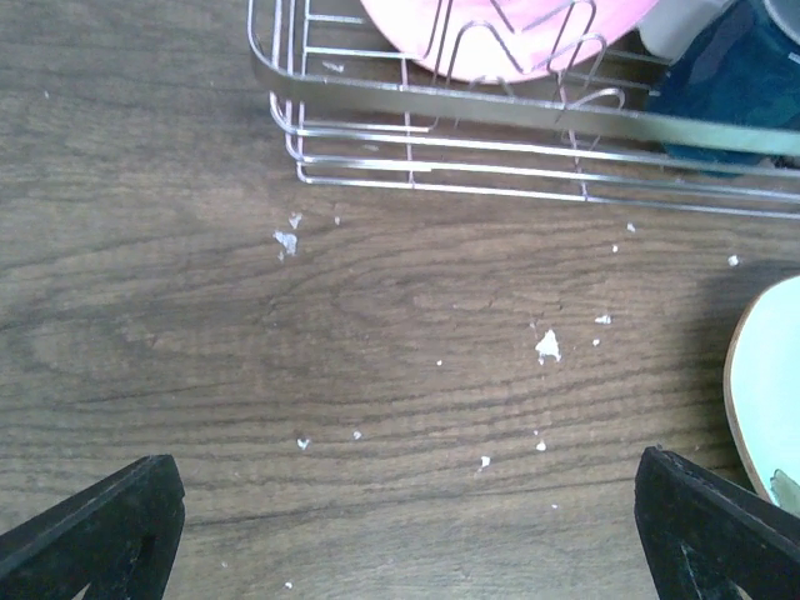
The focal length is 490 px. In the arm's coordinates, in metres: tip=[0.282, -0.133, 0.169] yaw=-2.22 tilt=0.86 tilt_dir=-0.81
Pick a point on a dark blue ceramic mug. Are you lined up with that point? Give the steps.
Dark blue ceramic mug: pixel (738, 75)
Where the gripper would land, going straight down: (351, 503)
Gap right in the image: about 0.202 m
Gap up in the image: about 0.219 m
Image right, in the arm's axes = (cos(yaw), sin(yaw)) = (cos(-2.22), sin(-2.22)) = (-0.605, -0.797)
Image up, in the arm's axes = (-sin(yaw), cos(yaw)) = (0.797, -0.605)
Move = gap right * image right + gap up * image up = 0.202 * (-0.605, -0.797) + 0.219 * (0.797, -0.605) = (0.052, -0.293) m
Target = tip + move = (0.282, -0.133) + (0.052, -0.293) = (0.334, -0.426) m
Distance to move = sqrt(0.052^2 + (-0.293)^2) = 0.298 m
Lined up (within 0.02 m)? 0.298 >= 0.02, so no
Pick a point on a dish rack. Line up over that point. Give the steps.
Dish rack: pixel (554, 155)
Where the gripper would land, going straight down: (351, 503)
Gap right in the image: about 0.133 m
Gap up in the image: about 0.225 m
Image right, in the arm's axes = (cos(yaw), sin(yaw)) = (cos(-2.22), sin(-2.22)) = (-0.605, -0.797)
Image up, in the arm's axes = (-sin(yaw), cos(yaw)) = (0.797, -0.605)
Move = gap right * image right + gap up * image up = 0.133 * (-0.605, -0.797) + 0.225 * (0.797, -0.605) = (0.099, -0.242) m
Target = tip + move = (0.282, -0.133) + (0.099, -0.242) = (0.381, -0.375) m
Distance to move = sqrt(0.099^2 + (-0.242)^2) = 0.261 m
Lined up already (within 0.02 m)? 0.261 >= 0.02, so no
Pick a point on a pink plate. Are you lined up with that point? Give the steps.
Pink plate: pixel (529, 25)
Where the gripper would land, going straight down: (351, 503)
Gap right in the image: about 0.099 m
Gap up in the image: about 0.281 m
Image right, in the arm's axes = (cos(yaw), sin(yaw)) = (cos(-2.22), sin(-2.22)) = (-0.605, -0.797)
Image up, in the arm's axes = (-sin(yaw), cos(yaw)) = (0.797, -0.605)
Move = gap right * image right + gap up * image up = 0.099 * (-0.605, -0.797) + 0.281 * (0.797, -0.605) = (0.164, -0.249) m
Target = tip + move = (0.282, -0.133) + (0.164, -0.249) = (0.446, -0.382) m
Distance to move = sqrt(0.164^2 + (-0.249)^2) = 0.298 m
Lined up (within 0.02 m)? 0.298 >= 0.02, so no
